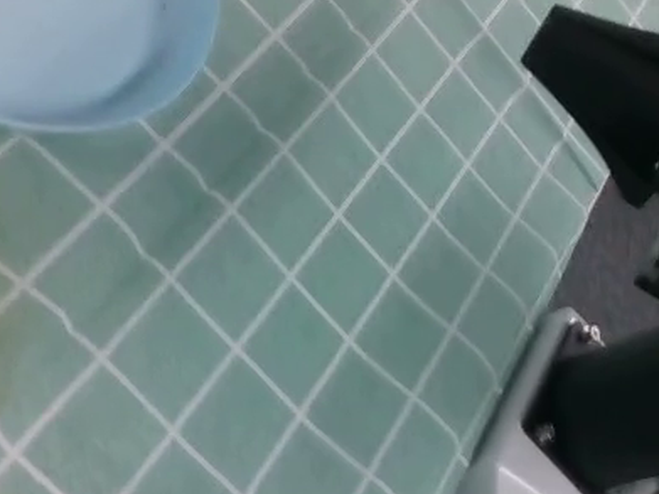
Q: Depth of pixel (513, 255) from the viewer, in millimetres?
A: 552 mm.
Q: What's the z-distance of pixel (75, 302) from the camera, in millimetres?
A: 384 mm.
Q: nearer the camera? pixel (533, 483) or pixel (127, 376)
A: Pixel (127, 376).
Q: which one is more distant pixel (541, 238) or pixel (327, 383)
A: Pixel (541, 238).
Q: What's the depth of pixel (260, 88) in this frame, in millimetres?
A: 479 mm.
